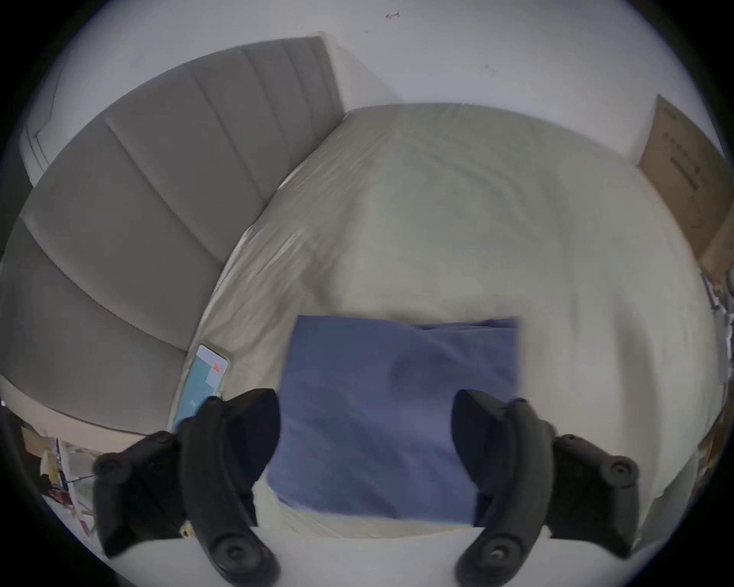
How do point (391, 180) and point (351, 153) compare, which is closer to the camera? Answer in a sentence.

Of point (351, 153) and point (391, 180), the one nearer the lens is point (391, 180).

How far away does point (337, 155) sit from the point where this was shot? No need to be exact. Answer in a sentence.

The camera is separated from point (337, 155) by 44 cm.

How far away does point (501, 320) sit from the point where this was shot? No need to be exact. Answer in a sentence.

The camera depth at point (501, 320) is 20 cm.

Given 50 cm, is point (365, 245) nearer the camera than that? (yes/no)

Yes

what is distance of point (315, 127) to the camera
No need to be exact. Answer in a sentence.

Measured from the camera, point (315, 127) is 49 cm away.

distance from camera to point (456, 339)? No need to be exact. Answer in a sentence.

The distance between the lens and point (456, 339) is 20 cm.

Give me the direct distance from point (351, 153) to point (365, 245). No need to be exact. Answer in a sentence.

The vector from point (351, 153) to point (365, 245) has a length of 31 cm.

